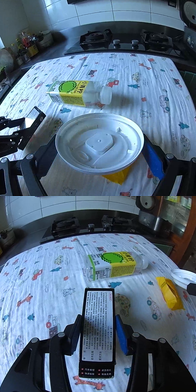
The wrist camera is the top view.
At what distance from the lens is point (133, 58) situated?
375 millimetres

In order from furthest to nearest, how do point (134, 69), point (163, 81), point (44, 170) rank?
point (134, 69) > point (163, 81) > point (44, 170)

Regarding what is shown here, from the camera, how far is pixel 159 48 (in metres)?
0.48

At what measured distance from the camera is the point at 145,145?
8.7 cm

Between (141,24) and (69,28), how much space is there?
0.68 m

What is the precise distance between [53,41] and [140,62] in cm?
96.4

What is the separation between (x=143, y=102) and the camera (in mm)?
224

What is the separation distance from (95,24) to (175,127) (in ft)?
3.19

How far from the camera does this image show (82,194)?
11.3cm

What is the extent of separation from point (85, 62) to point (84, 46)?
26.6 cm

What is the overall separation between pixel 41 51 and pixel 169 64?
3.377 feet

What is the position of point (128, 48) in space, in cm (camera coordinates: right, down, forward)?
(16.3, -27.1, 49.9)

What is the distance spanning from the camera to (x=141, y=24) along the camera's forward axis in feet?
2.16

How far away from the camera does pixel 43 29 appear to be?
86.0 centimetres

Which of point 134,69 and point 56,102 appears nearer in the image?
point 56,102

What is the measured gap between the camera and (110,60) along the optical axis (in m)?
0.38

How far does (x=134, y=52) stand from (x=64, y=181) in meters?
0.56

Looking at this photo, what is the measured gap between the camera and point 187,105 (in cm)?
19.3

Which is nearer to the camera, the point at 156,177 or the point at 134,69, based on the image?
the point at 156,177

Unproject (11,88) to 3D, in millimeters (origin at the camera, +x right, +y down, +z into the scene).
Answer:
(-676, -96, 594)

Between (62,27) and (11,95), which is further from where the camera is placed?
(62,27)

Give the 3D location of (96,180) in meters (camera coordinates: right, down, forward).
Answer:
(-0.003, 0.136, 0.130)

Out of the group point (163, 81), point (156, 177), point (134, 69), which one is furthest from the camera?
point (134, 69)
